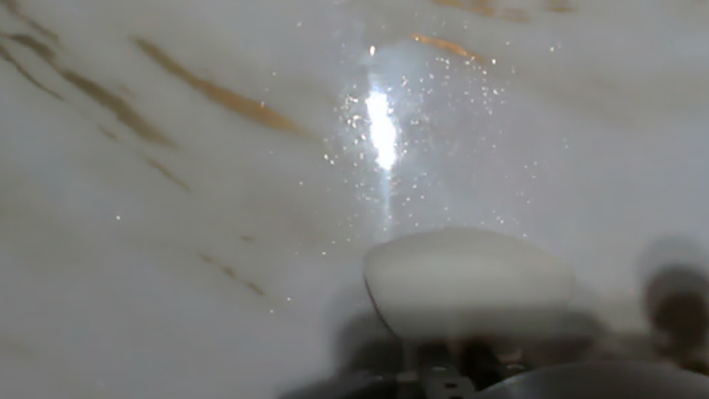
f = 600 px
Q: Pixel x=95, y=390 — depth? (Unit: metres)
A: approx. 0.23 m
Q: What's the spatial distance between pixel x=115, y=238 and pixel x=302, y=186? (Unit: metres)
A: approx. 0.07 m
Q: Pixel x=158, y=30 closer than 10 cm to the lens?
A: no
